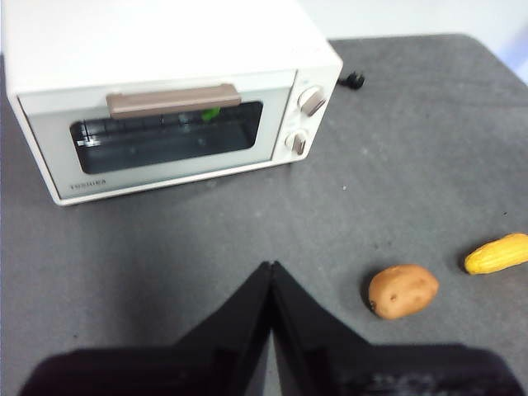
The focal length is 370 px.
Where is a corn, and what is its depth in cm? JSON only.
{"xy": [506, 252], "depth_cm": 54.9}
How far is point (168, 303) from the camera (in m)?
0.455
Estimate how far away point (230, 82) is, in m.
0.418
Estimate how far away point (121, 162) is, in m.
0.461
